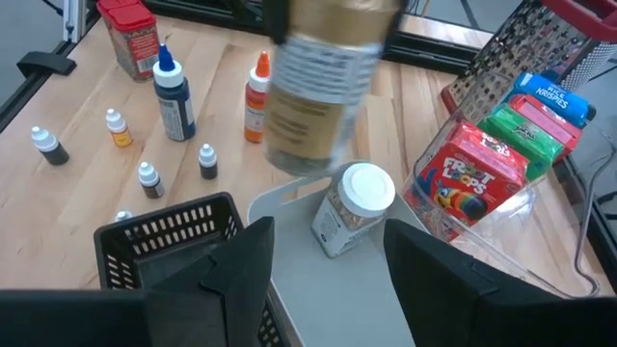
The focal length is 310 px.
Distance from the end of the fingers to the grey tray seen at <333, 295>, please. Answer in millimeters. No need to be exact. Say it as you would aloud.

Two hundred nineteen millimetres.

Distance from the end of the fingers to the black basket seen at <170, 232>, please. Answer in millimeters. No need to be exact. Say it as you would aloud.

Two hundred twenty-four millimetres.

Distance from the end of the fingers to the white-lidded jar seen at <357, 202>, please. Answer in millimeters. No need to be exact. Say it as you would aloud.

One hundred thirty-six millimetres.

